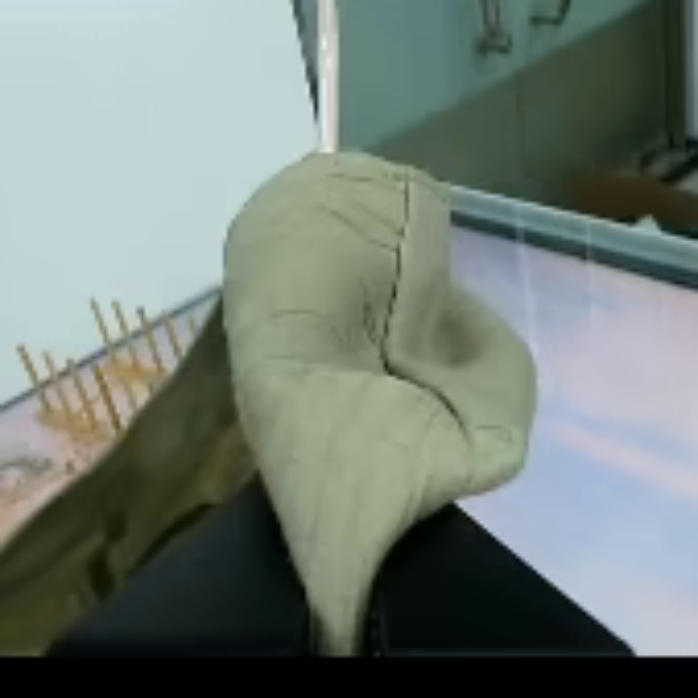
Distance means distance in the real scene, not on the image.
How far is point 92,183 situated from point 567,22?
207.1cm

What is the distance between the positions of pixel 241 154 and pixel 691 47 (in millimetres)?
2259

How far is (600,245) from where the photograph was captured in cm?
116.2

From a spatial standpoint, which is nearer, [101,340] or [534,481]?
[534,481]

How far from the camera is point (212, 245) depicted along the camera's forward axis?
4.029ft

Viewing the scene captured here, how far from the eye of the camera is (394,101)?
2456 millimetres

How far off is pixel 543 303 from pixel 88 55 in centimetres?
57.6

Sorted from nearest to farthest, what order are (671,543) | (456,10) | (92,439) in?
(671,543)
(92,439)
(456,10)

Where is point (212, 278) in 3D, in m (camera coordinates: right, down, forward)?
(-0.179, -0.092, 1.241)

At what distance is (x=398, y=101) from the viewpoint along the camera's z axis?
2.464m

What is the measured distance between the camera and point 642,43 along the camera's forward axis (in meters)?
3.028

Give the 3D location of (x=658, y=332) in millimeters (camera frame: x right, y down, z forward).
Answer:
(321, -17, 990)

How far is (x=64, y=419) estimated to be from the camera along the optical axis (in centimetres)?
105.3

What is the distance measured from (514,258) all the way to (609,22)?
1.999m

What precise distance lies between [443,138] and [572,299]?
160.5 centimetres

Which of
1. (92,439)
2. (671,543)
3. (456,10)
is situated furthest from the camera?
(456,10)

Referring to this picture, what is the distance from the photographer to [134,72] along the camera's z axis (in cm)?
108.4

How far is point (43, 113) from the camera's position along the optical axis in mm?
1029

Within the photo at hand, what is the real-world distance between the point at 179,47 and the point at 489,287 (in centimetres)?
46.2

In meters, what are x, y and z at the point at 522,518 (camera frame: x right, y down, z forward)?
(0.144, 0.141, 0.789)

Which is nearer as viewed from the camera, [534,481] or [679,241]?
[534,481]

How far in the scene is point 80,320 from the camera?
1.141 metres

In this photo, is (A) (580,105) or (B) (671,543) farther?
(A) (580,105)
